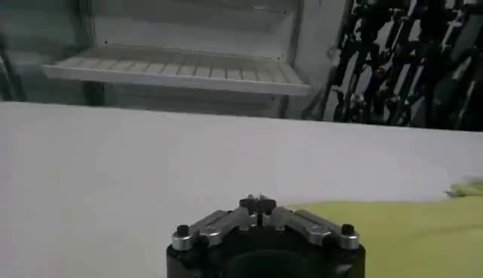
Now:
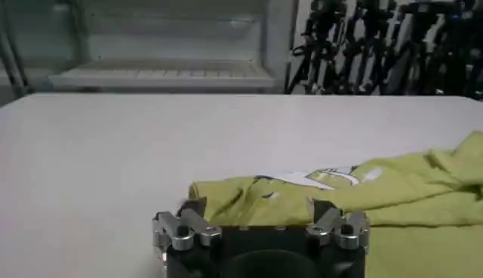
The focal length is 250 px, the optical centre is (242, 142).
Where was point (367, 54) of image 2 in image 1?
[419, 61]
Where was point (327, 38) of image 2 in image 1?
[375, 40]
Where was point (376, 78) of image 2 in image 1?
[423, 90]
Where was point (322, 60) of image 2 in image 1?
[365, 66]
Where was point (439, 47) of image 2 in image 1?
out of view
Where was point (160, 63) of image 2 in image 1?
[174, 56]
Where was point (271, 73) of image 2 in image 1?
[304, 78]
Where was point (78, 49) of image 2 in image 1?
[82, 32]
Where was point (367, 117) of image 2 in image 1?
[465, 175]
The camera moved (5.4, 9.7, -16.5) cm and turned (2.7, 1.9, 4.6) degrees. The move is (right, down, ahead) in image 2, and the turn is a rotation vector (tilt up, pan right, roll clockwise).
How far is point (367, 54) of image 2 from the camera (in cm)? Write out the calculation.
In image 1: (419, 61)
Lens distortion: small
With the camera's turn undone = (419, 61) rotated by (-2.7, -1.9, -4.6) degrees = (398, 62)
Parallax in x = 398 - 367 = 31 px
Pixels from centre = 398 - 242 = 156 px
Depth = (focal length * move right - pixels from centre * move ahead) / parallax = (250 * 5.4 - 156 * (-16.5)) / 31 = (1350 - (-2574)) / 31 = 3924 / 31 = 126.6 cm
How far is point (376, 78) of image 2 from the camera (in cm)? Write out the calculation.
In image 1: (423, 90)
Lens distortion: small
With the camera's turn undone = (423, 90) rotated by (-2.7, -1.9, -4.6) degrees = (405, 90)
Parallax in x = 405 - 376 = 29 px
Pixels from centre = 405 - 242 = 163 px
Depth = (focal length * move right - pixels from centre * move ahead) / parallax = (250 * 5.4 - 163 * (-16.5)) / 29 = (1350 - (-2689.5)) / 29 = 4039.5 / 29 = 139.3 cm
